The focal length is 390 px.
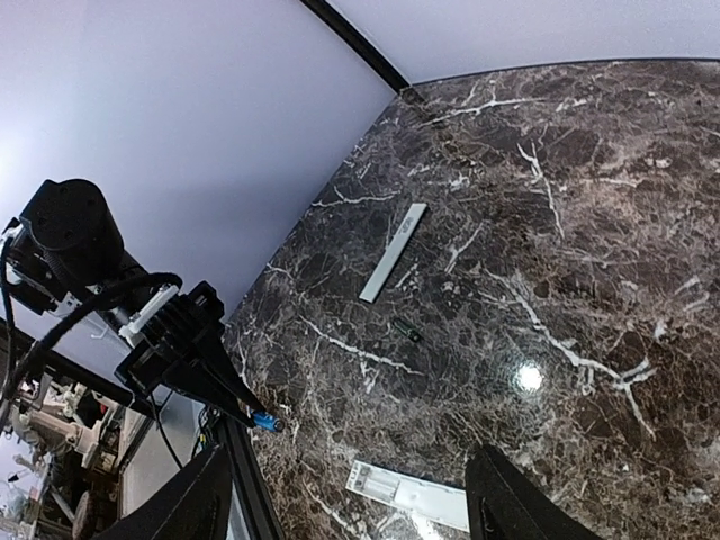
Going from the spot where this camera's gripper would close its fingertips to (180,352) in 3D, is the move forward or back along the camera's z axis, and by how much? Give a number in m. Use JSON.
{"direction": "forward", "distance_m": 0.159}

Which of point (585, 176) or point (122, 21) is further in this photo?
point (122, 21)

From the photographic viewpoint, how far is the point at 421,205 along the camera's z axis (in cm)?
51.0

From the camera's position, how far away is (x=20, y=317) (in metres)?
0.65

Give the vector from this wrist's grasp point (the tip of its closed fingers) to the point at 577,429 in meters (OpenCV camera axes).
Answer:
(0.161, 0.060, 0.131)

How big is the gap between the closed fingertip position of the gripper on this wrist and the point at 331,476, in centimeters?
31.9

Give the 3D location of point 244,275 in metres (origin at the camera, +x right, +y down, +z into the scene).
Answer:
(-0.237, 0.009, 0.853)

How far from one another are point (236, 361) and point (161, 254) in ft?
0.97

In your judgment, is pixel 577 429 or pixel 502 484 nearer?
pixel 502 484

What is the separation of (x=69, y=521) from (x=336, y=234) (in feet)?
11.22

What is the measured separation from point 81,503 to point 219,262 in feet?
5.84

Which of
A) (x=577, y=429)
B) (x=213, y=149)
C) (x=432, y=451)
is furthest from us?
(x=213, y=149)

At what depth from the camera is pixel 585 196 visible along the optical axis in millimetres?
321

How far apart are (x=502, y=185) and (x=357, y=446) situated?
13.01 inches

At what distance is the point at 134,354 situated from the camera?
24.0cm

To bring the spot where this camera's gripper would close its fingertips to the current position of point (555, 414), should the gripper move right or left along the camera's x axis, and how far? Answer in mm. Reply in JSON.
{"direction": "right", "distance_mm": 152}

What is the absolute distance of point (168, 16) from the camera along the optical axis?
24.57 inches

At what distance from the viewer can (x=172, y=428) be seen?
73.9 centimetres

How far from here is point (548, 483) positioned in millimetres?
218

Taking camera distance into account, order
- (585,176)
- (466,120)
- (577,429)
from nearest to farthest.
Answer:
1. (577,429)
2. (585,176)
3. (466,120)

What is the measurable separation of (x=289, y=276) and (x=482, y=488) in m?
0.64

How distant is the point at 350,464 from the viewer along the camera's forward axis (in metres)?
0.36

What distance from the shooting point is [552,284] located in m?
0.31

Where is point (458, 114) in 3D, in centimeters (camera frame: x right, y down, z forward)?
(17.9, -25.7, 58.0)

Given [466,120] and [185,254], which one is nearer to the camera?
[466,120]

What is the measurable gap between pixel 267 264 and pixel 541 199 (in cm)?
59.6

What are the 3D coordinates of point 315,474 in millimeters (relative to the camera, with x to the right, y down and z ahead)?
(-37, 223, 384)
